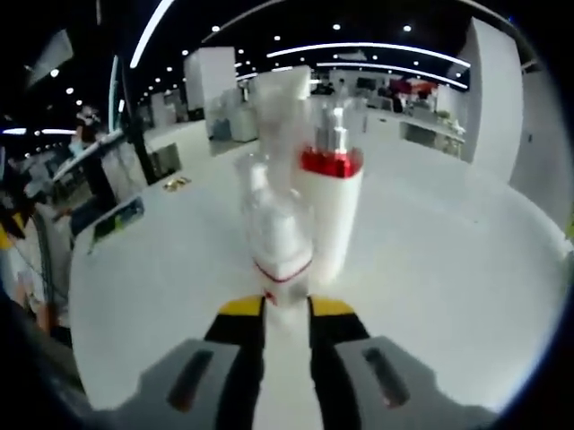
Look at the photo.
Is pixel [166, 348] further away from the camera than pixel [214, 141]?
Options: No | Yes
No
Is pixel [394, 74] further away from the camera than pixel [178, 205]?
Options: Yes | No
Yes
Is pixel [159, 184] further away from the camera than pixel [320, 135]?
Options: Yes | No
Yes
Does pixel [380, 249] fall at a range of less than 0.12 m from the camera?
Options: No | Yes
No
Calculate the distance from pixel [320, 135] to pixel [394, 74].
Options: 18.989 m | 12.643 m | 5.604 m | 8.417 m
5.604 m
